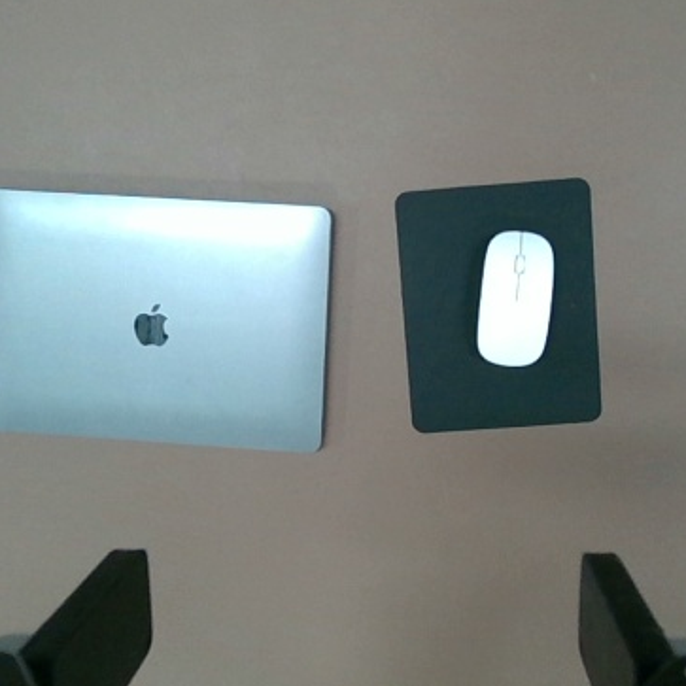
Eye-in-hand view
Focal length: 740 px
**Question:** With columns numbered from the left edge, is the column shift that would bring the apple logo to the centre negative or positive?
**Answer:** positive

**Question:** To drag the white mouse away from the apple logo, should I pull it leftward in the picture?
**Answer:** no

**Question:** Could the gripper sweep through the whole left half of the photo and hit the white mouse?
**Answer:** no

